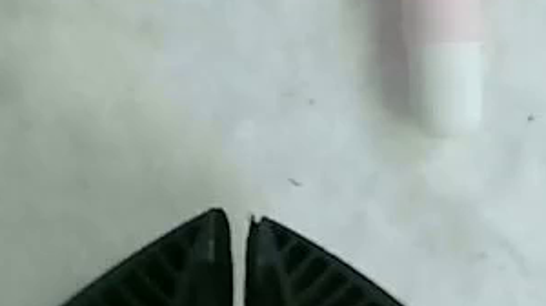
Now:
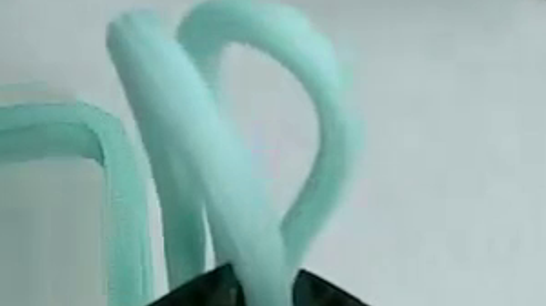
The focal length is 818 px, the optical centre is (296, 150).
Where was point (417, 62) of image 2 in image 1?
out of view
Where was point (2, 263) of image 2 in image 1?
out of view
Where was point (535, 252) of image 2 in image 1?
out of view
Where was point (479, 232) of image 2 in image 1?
out of view
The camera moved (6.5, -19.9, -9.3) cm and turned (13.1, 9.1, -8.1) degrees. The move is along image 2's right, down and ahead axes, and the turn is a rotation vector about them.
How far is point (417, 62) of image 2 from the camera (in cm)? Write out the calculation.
Same point in image 1: out of view, so can't triangulate
Depth ≈ 34.4 cm
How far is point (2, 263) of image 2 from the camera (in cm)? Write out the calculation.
Same point in image 1: out of view, so can't triangulate
Depth ≈ 28.9 cm
